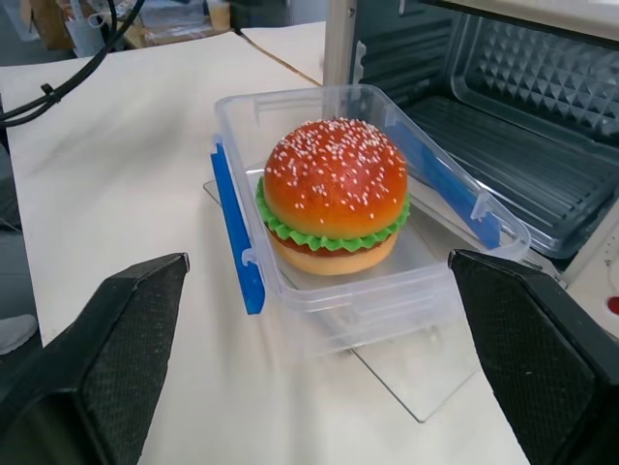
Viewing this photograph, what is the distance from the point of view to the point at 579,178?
318mm

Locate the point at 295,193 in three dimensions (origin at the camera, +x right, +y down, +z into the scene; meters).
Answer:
(-0.004, -0.021, 0.219)

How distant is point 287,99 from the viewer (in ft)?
1.06

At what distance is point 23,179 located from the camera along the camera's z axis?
14.50 inches

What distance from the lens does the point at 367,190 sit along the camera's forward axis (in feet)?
0.71

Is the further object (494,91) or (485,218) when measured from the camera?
(494,91)

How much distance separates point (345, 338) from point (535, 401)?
173 millimetres

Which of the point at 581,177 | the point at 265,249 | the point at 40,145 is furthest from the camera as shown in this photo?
the point at 40,145

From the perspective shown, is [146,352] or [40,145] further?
[40,145]

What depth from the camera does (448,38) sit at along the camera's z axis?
1.323ft

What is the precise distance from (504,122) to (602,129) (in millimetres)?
84

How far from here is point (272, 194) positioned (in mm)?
230

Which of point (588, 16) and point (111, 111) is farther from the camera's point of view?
point (111, 111)

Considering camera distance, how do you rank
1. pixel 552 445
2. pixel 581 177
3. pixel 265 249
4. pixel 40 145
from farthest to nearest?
pixel 40 145, pixel 581 177, pixel 265 249, pixel 552 445

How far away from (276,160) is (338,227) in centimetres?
5.7

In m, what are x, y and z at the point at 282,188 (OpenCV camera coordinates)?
(-0.012, -0.024, 0.224)

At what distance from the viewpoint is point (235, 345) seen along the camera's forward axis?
0.24 meters

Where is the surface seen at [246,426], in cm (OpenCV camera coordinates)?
(-3.1, 10.7, 20.7)

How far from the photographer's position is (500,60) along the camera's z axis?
1.316ft

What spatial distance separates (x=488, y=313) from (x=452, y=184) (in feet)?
0.64

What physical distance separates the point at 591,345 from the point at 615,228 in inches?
7.70

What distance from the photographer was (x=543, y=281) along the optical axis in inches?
2.89

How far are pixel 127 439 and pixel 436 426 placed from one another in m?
0.19
